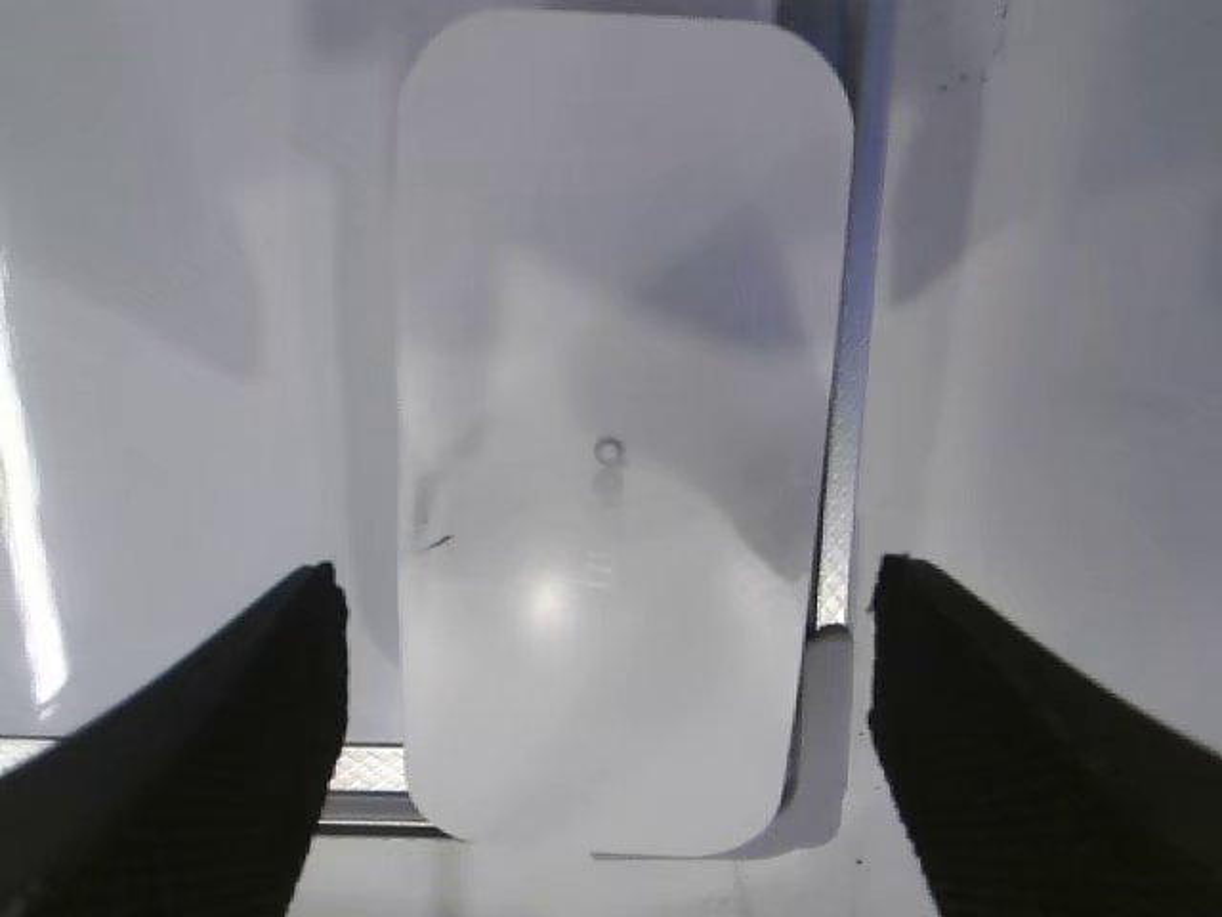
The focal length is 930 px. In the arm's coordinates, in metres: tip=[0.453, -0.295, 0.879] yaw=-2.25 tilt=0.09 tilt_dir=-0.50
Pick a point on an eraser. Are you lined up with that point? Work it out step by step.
Eraser: pixel (621, 423)
Spot straight below the gripper: (606, 564)
Offset right in the picture ≈ 0.002 m
Offset up in the picture ≈ 0.021 m
Picture right, in the arm's axes = (cos(yaw), sin(yaw)) = (cos(-2.25), sin(-2.25)) = (-0.628, -0.778)
Picture up, in the arm's axes = (-sin(yaw), cos(yaw)) = (0.778, -0.628)
Move = offset right × picture right + offset up × picture up = 0.002 × (-0.628, -0.778) + 0.021 × (0.778, -0.628) = (0.015, -0.015) m
Goal = tip + move = (0.453, -0.295) + (0.015, -0.015) = (0.468, -0.310) m
Length of the move = √(0.015² + (-0.015)²) = 0.021 m
Lined up (within 0.02 m)? 0.021 ≥ 0.02, so no
